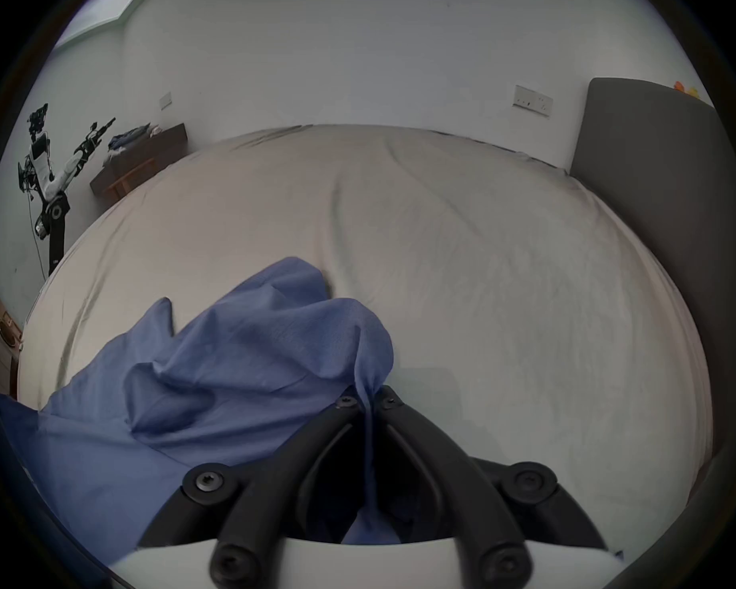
What's the range from the camera to the spot at (316, 124)?
Answer:
roughly 34.2 in
What distance separates the spot at (198, 244) from the camera?
Answer:
roughly 9.3 in
What's the 3D distance the spot at (413, 232) to the spot at (316, 124)?
Answer:
roughly 40.2 in
Can you tell if the spot at (413, 232) is closer to the camera than the spot at (235, 442)?
Answer:
no
I need to know which is nearer the camera, the spot at (336, 148) or the spot at (332, 175).
Answer:
the spot at (332, 175)
From this vantage point, how far off is the spot at (433, 445)?
Answer:
roughly 2.4 in
I'm wondering how far the spot at (235, 442) is from the spot at (332, 175).
Answer:
roughly 15.4 in
What's the spatial distance between the spot at (198, 244) and the spot at (433, 445)?
Answer:
roughly 12.5 in
